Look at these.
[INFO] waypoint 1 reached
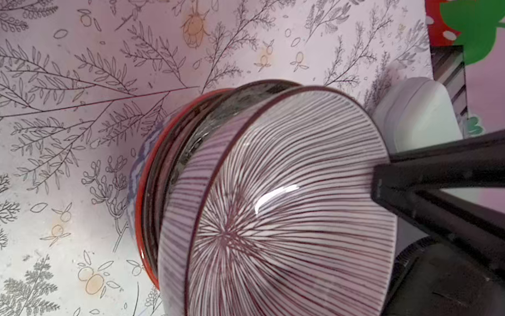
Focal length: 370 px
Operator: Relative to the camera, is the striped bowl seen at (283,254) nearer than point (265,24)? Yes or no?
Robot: Yes.
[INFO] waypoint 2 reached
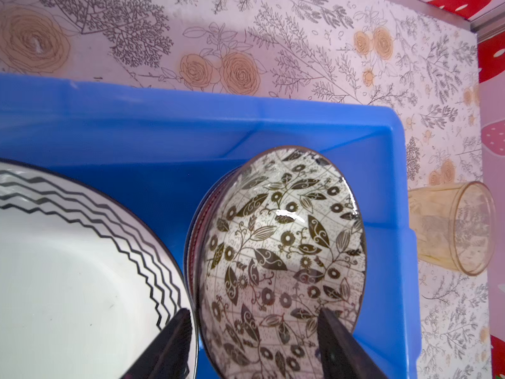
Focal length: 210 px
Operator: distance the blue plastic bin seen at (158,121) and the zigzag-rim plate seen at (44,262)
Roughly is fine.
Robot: 5 in.
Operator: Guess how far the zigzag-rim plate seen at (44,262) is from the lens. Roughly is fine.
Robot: 5 in.
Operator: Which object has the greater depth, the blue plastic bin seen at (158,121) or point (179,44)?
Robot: Point (179,44).
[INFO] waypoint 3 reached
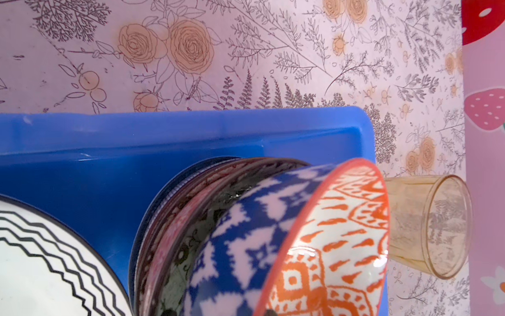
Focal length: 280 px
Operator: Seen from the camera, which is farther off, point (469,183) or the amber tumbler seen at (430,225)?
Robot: Point (469,183).
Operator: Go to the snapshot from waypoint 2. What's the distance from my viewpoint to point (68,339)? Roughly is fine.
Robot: 5 in.
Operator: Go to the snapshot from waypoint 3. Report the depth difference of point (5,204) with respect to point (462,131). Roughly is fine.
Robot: -15 in.
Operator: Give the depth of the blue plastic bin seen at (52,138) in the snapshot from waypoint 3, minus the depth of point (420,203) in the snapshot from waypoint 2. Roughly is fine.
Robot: -5 in.
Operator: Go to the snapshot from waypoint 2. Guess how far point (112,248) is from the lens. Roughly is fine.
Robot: 5 in.
